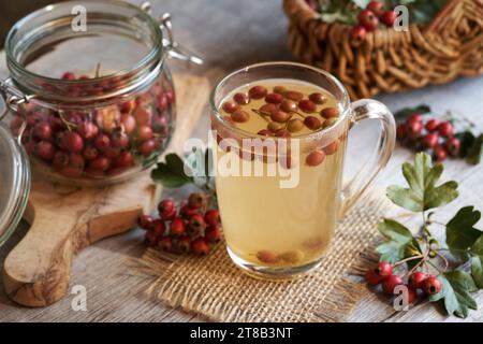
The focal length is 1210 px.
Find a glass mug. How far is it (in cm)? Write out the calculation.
Pixel: (296, 206)
Opposite edges: (260, 275), (320, 71)
Size in pixels = sqrt((320 - 260)^2 + (275 - 71)^2) = 213 px
True size: about 12.4 cm
Distance = focal length * true size / size in pixels = 1210 * 12.4 / 213 = 70.4 cm
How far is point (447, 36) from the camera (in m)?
0.83
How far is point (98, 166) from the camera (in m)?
0.76
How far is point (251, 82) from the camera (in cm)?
71.6
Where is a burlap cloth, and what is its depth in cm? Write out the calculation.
Pixel: (264, 296)
Opposite edges: (152, 296), (371, 259)
Size in pixels = sqrt((371 - 152)^2 + (296 - 259)^2) = 222 px
True size: about 13.3 cm
Distance = focal length * true size / size in pixels = 1210 * 13.3 / 222 = 72.5 cm
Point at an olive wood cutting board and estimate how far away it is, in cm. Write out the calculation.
Pixel: (87, 214)
Opposite edges: (8, 294), (207, 81)
Size in pixels = sqrt((207 - 8)^2 + (294 - 81)^2) = 291 px
True size: about 18.2 cm
Distance = focal length * true size / size in pixels = 1210 * 18.2 / 291 = 75.7 cm
